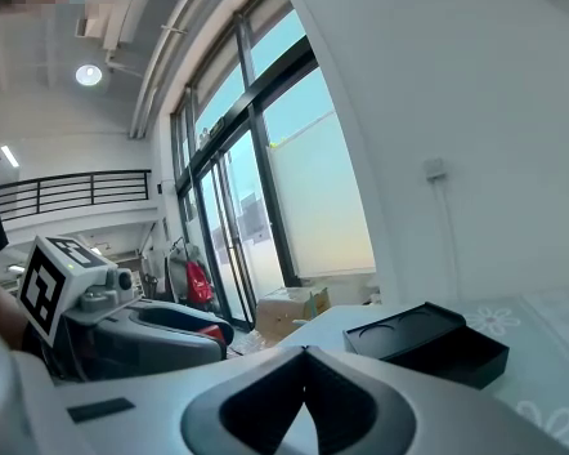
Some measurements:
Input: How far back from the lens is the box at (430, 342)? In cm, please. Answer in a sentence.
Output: The camera sees the box at (430, 342) at a depth of 25.9 cm.
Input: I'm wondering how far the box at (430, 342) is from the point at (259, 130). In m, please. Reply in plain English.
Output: Straight-line distance, the point at (259, 130) to the box at (430, 342): 2.034 m.
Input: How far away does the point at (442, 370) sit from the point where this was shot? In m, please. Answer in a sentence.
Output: Measured from the camera, the point at (442, 370) is 0.231 m away.
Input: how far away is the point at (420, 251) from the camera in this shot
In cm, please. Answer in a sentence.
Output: In camera coordinates, the point at (420, 251) has a depth of 73.6 cm.
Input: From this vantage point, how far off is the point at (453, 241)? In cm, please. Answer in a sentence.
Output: The distance from the camera to the point at (453, 241) is 63.1 cm.
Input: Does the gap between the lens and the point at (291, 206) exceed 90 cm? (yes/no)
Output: yes
